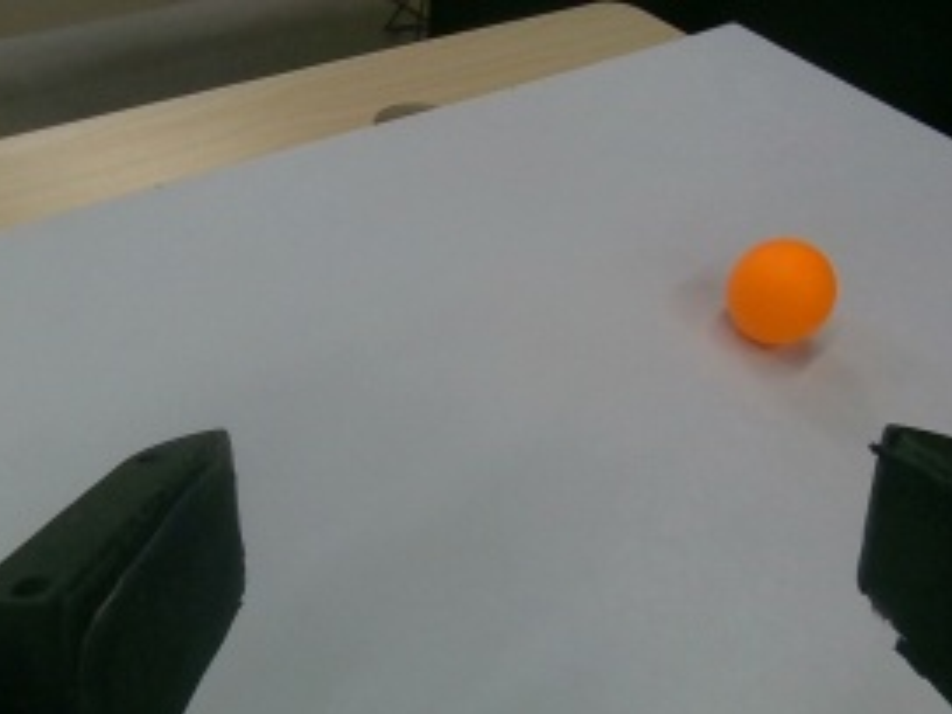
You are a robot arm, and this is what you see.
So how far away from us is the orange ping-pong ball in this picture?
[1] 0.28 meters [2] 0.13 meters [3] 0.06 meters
[1] 0.28 meters
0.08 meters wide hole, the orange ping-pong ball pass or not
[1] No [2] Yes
[2] Yes
